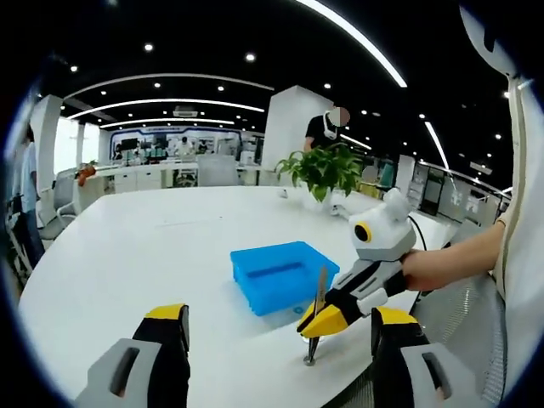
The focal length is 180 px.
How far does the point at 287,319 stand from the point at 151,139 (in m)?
5.609

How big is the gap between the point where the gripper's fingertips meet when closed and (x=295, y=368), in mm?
131

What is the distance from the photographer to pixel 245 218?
62.9 cm

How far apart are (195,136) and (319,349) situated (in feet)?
17.698

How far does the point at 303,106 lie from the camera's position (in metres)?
2.662

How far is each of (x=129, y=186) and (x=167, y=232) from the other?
7.287 feet

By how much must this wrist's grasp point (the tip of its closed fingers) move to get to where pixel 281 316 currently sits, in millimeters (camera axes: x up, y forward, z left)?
(-88, 135, 4)

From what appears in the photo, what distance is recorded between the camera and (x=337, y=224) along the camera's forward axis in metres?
0.694

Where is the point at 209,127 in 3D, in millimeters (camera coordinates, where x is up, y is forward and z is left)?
(2779, 4429, 2138)

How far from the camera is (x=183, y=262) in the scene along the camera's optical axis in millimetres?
334

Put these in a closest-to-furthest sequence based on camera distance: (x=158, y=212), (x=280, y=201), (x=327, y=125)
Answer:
(x=158, y=212) → (x=280, y=201) → (x=327, y=125)

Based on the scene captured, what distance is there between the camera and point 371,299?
0.152 meters

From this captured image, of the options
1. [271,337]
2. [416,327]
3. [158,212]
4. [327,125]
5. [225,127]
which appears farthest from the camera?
[225,127]

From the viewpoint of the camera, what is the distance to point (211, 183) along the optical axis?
1.605 m

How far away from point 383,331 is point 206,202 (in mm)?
790

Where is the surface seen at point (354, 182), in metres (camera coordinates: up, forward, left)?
(0.178, 0.751, -0.323)

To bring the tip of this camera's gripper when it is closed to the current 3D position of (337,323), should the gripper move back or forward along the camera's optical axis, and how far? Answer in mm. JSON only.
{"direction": "forward", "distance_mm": 40}

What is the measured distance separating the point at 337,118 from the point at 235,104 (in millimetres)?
3701

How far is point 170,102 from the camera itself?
3.307m

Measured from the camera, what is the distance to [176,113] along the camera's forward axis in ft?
12.509

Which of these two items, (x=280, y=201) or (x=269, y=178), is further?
(x=269, y=178)

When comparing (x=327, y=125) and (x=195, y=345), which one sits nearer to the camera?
(x=195, y=345)

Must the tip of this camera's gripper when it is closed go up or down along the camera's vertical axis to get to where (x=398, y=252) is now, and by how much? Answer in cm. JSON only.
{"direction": "up", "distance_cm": 2.4}

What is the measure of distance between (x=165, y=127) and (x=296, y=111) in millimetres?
3814

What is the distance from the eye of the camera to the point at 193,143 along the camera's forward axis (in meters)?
4.241

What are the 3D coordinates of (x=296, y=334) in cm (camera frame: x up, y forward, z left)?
(-16.1, 22.0, -2.0)

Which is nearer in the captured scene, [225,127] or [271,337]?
[271,337]
